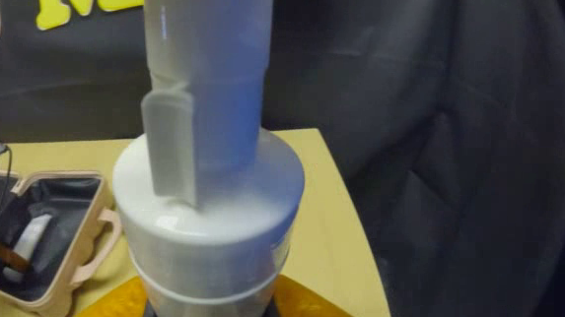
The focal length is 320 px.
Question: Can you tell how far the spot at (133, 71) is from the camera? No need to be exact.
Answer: Seen from the camera, the spot at (133, 71) lies at a depth of 72 cm.

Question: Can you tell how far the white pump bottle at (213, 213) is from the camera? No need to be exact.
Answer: Seen from the camera, the white pump bottle at (213, 213) lies at a depth of 6 cm.

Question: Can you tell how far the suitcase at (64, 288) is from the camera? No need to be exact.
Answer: Seen from the camera, the suitcase at (64, 288) lies at a depth of 38 cm.

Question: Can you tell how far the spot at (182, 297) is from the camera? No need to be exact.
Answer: Seen from the camera, the spot at (182, 297) lies at a depth of 7 cm.

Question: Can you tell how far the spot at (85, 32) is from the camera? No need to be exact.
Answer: Seen from the camera, the spot at (85, 32) lies at a depth of 63 cm.

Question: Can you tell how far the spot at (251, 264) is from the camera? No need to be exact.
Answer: Seen from the camera, the spot at (251, 264) lies at a depth of 7 cm.

